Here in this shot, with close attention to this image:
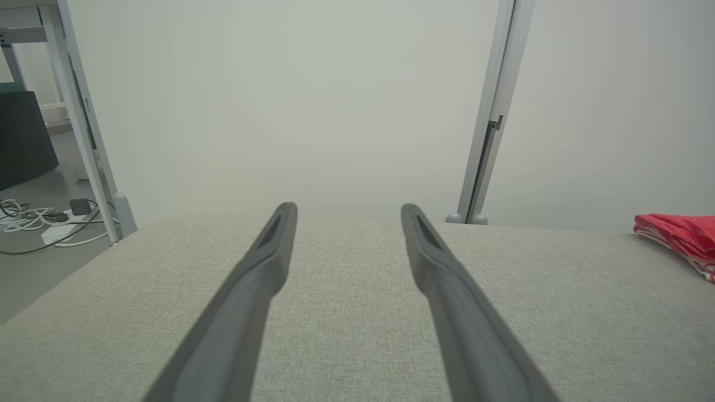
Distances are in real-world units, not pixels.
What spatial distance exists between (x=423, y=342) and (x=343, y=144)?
1.770 ft

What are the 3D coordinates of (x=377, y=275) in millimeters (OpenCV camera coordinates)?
(24, 96, 317)

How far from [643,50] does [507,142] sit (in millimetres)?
339

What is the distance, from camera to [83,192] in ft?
4.24

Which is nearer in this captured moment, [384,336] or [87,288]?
[384,336]

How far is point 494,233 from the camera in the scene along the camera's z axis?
425 millimetres

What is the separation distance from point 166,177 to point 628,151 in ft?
4.06

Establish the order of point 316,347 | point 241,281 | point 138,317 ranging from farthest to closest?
1. point 138,317
2. point 316,347
3. point 241,281

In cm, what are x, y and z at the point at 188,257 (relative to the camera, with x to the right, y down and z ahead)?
(-21.8, 8.4, 35.1)

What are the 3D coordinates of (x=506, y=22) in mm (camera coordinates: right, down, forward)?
(319, -365, 571)

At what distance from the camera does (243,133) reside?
0.71 meters

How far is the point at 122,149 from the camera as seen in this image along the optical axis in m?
0.76

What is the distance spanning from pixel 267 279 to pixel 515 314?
0.28 meters

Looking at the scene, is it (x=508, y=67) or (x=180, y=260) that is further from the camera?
(x=508, y=67)

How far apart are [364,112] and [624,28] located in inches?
23.18

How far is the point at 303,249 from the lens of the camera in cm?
36.4

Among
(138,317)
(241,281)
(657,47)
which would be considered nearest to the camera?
(241,281)

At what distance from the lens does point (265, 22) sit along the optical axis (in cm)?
60.4

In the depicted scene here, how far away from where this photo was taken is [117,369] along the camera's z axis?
208 millimetres

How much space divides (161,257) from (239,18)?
0.54 metres

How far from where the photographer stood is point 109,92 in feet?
2.27

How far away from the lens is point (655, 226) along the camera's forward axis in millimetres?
408
